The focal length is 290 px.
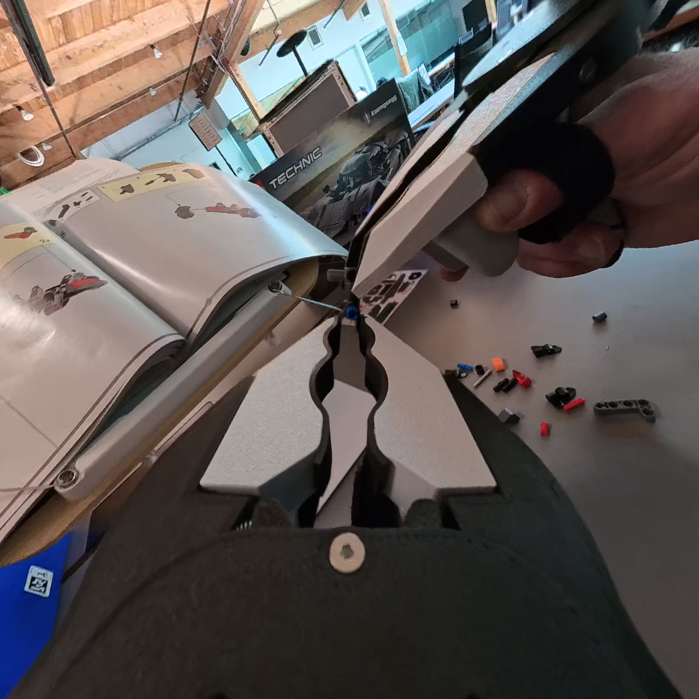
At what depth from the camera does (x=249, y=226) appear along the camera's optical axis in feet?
0.898

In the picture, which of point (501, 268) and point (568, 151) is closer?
point (568, 151)

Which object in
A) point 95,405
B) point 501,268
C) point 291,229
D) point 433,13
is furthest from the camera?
point 433,13

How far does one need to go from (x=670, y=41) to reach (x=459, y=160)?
1.550m

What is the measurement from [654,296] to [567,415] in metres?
0.150

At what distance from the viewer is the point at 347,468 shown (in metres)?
0.297

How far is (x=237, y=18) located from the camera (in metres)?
4.665

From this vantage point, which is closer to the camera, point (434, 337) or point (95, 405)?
point (95, 405)

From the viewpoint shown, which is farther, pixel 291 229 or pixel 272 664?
pixel 291 229

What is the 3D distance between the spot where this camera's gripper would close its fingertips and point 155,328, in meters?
0.147

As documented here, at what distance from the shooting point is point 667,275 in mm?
274

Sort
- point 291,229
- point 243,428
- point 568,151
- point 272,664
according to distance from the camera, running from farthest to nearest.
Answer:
point 291,229, point 568,151, point 243,428, point 272,664

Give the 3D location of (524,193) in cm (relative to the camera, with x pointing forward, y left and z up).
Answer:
(10.9, -6.5, 5.8)

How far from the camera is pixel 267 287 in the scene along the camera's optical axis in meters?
0.257

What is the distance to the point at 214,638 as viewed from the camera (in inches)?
1.59

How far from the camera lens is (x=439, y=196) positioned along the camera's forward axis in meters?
0.105

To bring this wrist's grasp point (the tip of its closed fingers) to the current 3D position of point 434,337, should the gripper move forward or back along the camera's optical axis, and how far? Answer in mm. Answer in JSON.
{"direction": "forward", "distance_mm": 226}

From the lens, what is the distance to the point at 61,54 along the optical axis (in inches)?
146.27

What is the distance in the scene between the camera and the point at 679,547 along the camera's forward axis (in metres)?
0.158

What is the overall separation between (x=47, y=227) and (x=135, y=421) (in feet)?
0.610

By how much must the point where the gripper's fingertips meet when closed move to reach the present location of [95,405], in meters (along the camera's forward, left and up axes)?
(0.035, 0.162, -0.051)

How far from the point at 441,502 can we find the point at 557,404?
0.233 meters

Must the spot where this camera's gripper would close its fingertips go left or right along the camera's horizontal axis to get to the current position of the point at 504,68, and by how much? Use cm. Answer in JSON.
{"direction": "right", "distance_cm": 6.4}

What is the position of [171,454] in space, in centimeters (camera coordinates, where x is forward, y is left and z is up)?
(7.0, 4.3, -2.5)

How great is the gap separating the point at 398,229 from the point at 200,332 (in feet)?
0.574

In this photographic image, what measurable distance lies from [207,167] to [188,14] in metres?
6.520

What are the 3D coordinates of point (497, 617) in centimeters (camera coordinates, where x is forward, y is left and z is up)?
(4.2, -2.1, -3.9)
